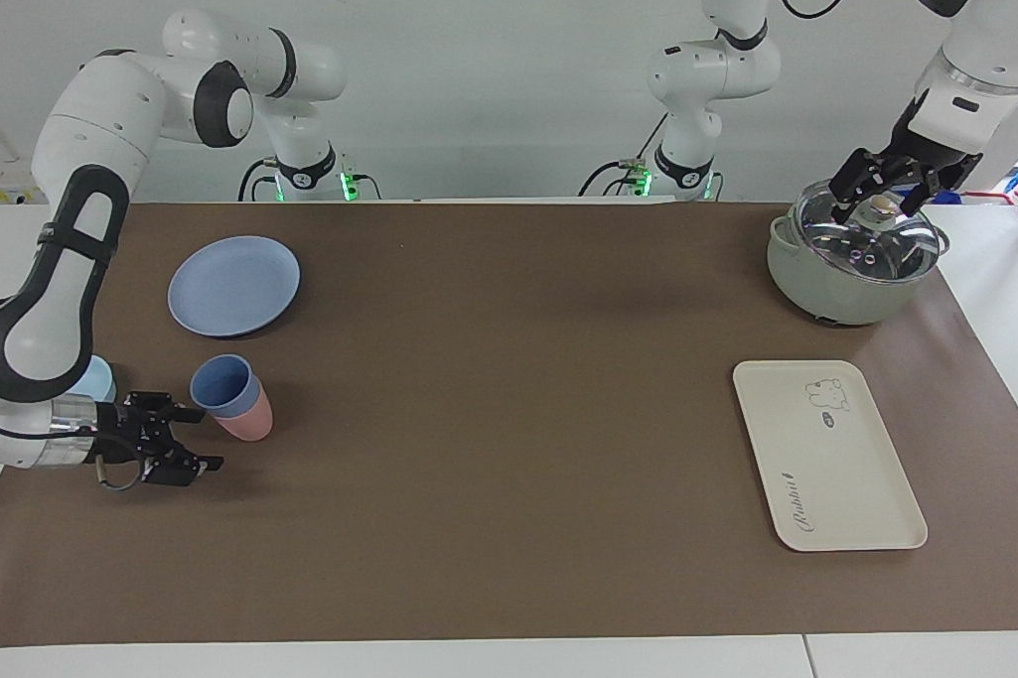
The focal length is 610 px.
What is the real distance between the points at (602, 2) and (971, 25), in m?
1.15
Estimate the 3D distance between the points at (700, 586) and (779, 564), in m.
0.12
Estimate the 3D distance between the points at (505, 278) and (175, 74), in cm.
60.2
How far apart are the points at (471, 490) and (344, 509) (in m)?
0.18
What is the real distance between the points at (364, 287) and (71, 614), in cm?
63.1
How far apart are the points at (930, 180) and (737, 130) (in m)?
1.31
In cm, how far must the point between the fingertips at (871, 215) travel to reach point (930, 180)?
7.8
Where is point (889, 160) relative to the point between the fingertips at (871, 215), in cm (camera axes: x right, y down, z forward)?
-3.6, -4.4, -9.0
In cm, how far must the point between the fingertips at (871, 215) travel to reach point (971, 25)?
24.7
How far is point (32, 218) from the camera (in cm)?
119.1
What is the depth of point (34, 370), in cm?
58.4
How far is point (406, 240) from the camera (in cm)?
118.6
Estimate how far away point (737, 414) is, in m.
0.97
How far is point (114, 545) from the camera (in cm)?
84.3
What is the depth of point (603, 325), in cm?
107.7
